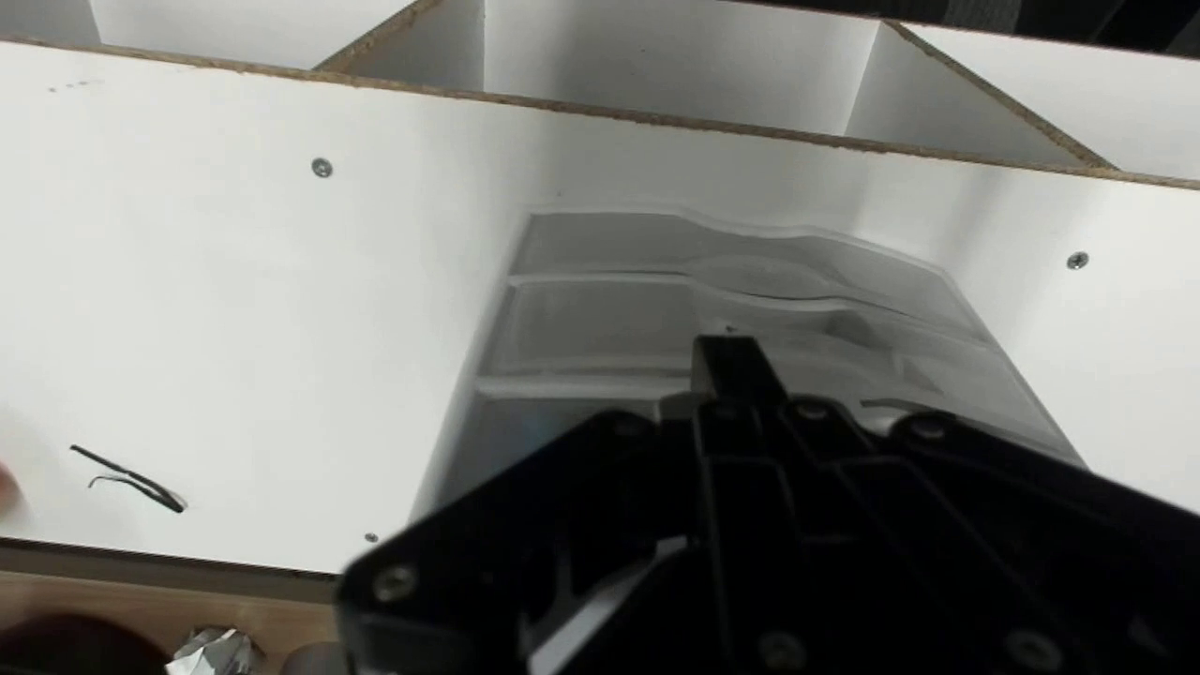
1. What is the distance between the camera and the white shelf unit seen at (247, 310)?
Approximately 30.7 cm.
